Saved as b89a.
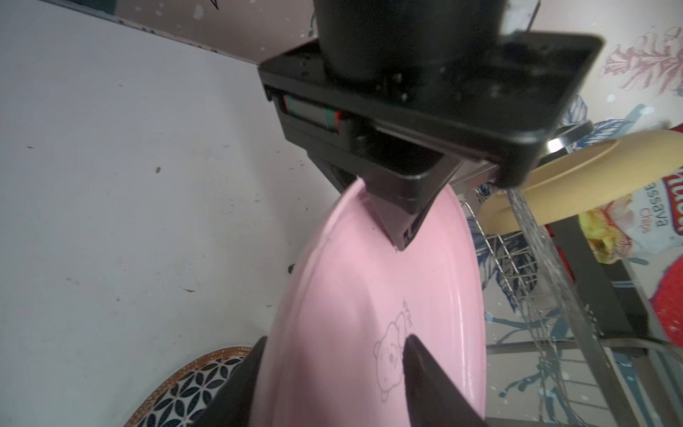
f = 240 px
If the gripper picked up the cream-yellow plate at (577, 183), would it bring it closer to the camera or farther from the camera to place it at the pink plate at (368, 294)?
Closer
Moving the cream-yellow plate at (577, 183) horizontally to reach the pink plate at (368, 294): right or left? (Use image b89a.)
Left
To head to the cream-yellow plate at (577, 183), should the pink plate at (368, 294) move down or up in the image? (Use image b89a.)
Up
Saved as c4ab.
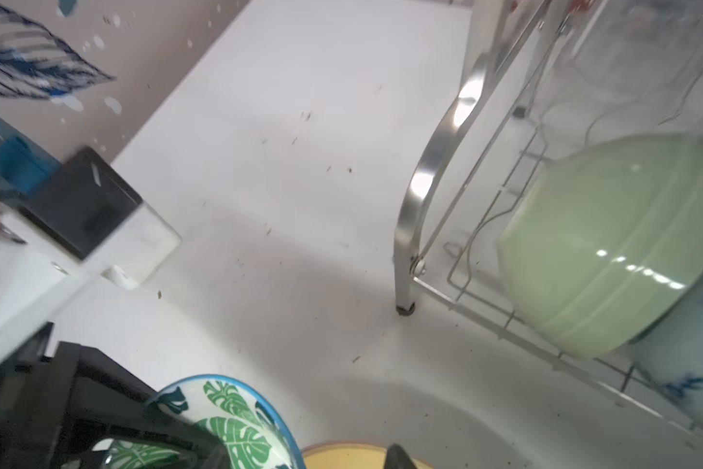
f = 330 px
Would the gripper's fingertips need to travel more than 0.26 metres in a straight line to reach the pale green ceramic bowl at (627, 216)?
No
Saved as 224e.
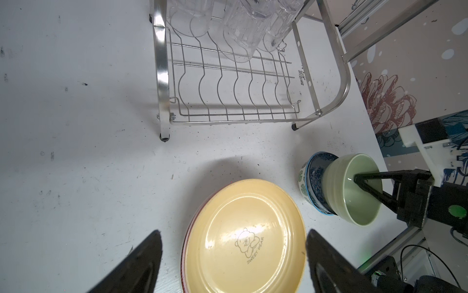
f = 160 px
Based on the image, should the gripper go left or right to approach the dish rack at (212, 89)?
Left
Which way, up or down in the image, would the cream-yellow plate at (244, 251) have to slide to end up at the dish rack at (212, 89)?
Up
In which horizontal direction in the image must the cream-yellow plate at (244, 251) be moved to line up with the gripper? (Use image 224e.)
Left
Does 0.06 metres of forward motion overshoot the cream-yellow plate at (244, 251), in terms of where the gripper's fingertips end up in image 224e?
No
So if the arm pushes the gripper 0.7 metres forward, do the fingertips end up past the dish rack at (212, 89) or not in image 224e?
Yes
